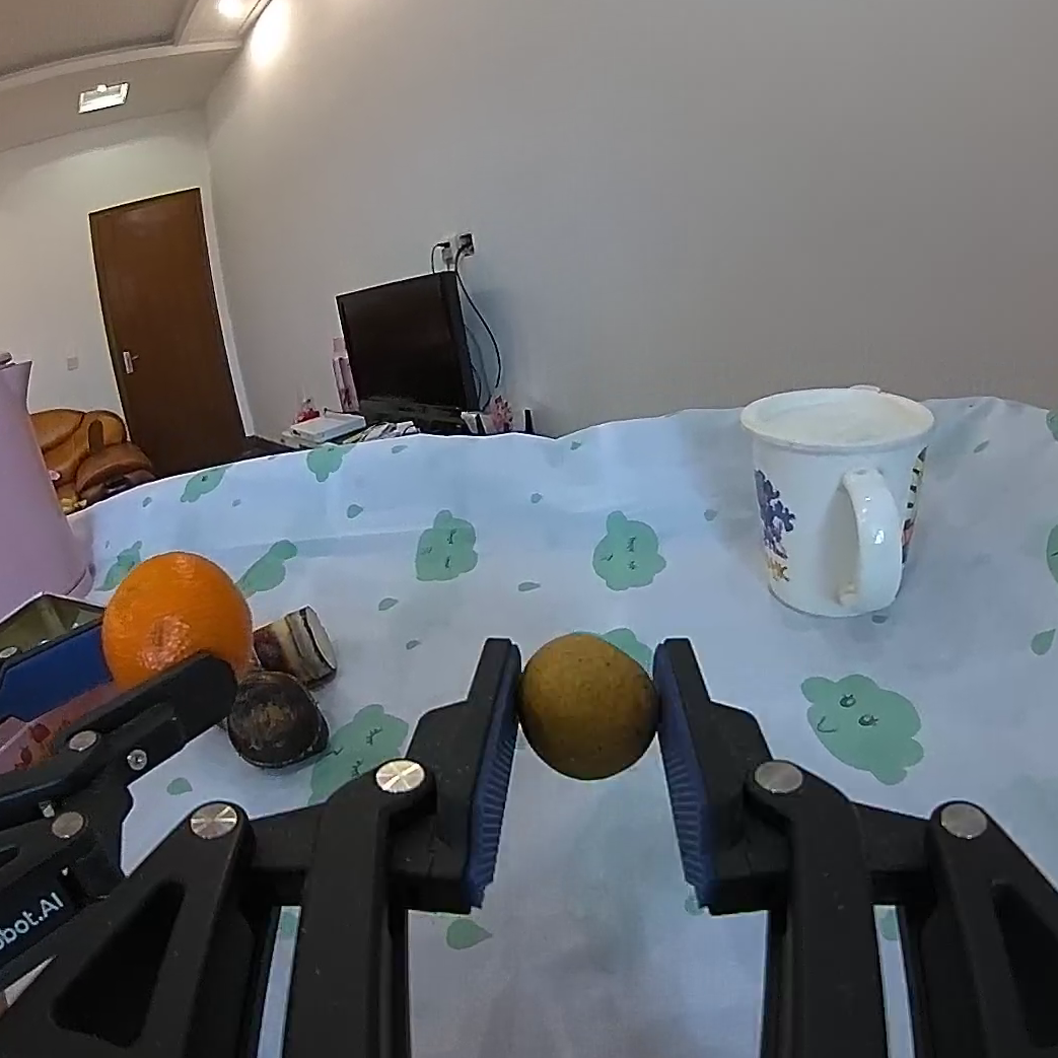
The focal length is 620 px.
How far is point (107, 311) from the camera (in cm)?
318.9
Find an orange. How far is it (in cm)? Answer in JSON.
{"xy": [177, 606], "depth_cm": 13.3}
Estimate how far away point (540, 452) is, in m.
0.432
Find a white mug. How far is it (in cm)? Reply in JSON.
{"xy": [836, 454], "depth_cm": 25.3}
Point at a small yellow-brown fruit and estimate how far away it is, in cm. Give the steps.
Position in the image: (587, 707)
Opposite edges: (525, 668), (645, 748)
Apparent size = √((645 − 525)² + (748 − 668)²) = 144 px
Real size ≈ 2.6 cm
Distance from the camera = focal length × real size / apparent size = 620 × 2.6 / 144 = 11.2 cm
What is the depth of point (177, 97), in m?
2.954
